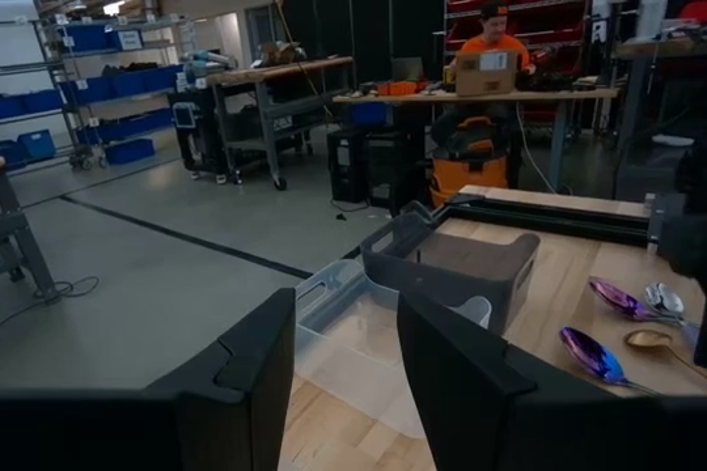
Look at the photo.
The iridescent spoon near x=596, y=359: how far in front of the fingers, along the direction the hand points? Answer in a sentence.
The approach depth from the fingertips to the iridescent spoon near x=596, y=359 is about 0.251 meters.
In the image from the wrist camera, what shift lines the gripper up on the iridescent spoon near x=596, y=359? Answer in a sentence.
Relative to where the gripper currently aims, the iridescent spoon near x=596, y=359 lies 0.263 meters to the right and 0.195 meters down.
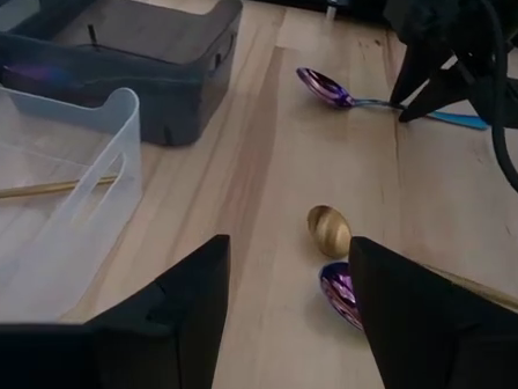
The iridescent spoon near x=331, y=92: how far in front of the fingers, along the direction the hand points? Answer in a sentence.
The approach depth from the fingertips to the iridescent spoon near x=331, y=92 is about 0.287 meters.
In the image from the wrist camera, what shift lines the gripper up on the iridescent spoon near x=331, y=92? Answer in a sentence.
Relative to where the gripper currently aims, the iridescent spoon near x=331, y=92 lies 0.057 meters to the right and 0.022 meters up.
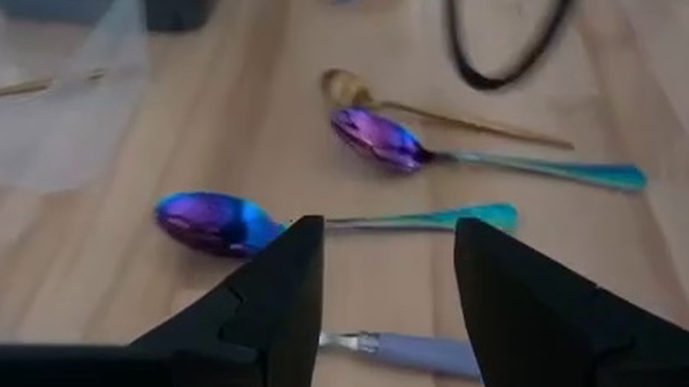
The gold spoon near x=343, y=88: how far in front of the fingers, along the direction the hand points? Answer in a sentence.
The approach depth from the fingertips to the gold spoon near x=343, y=88 is about 0.271 meters.
